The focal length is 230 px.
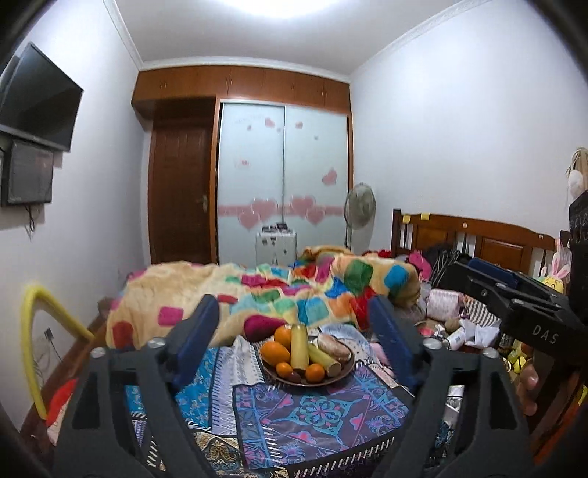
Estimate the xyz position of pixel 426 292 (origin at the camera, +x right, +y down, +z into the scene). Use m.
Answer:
(0.711, 0.297, 1.040)

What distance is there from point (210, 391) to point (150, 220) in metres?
2.773

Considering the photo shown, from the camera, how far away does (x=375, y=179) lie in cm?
210.4

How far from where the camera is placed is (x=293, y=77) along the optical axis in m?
2.133

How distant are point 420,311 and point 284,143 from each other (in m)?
2.047

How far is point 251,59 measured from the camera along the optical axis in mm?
1918

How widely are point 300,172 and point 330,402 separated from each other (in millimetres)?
2260

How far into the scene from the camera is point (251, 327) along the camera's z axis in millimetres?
641

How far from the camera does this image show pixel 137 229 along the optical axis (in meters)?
2.318

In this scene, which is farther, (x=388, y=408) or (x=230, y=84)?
(x=230, y=84)

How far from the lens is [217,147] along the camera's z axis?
6.810ft

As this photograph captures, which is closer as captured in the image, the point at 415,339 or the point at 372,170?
the point at 415,339

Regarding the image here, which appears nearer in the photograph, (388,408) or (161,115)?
(388,408)

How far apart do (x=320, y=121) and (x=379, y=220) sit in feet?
4.269

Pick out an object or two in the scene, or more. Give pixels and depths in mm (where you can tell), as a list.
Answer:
- wooden headboard [477,238]: 1051 mm
- colourful blanket [294,286]
- brown plate [341,373]: 375 mm
- peeled pale citrus [333,346]: 426 mm
- yellow rail [27,331]
- small dark fruit [293,375]: 362 mm

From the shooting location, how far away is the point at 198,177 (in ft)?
8.459

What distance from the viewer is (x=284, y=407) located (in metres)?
0.307

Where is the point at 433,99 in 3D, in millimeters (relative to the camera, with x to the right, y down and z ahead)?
(1054, -1047, 1232)
